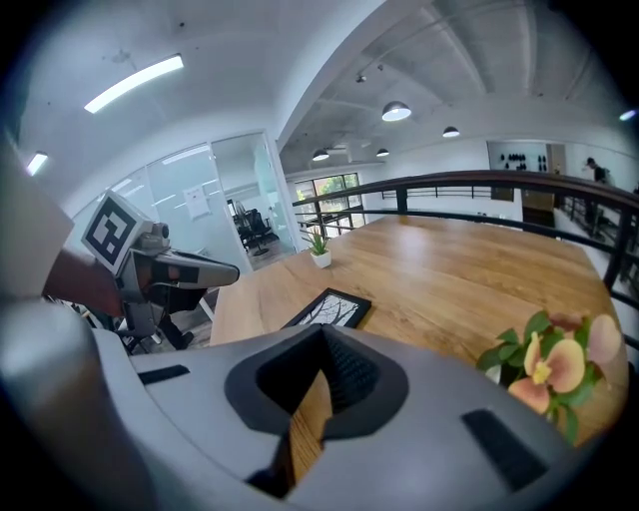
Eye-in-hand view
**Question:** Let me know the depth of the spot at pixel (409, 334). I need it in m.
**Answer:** 0.197 m

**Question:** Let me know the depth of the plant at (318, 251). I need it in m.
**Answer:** 0.460 m

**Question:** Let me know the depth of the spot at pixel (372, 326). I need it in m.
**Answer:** 0.233 m

